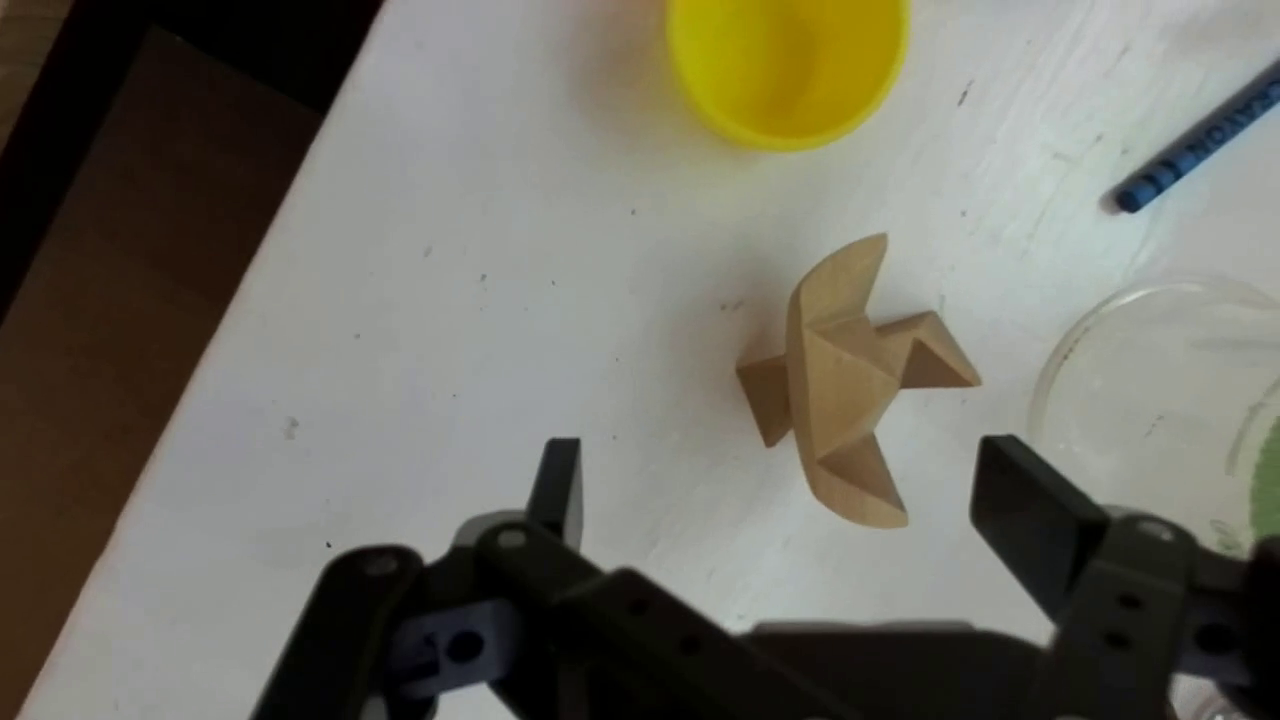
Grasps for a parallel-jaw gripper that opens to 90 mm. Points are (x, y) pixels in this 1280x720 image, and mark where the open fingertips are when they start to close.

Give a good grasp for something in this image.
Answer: [[824, 514], [850, 204]]

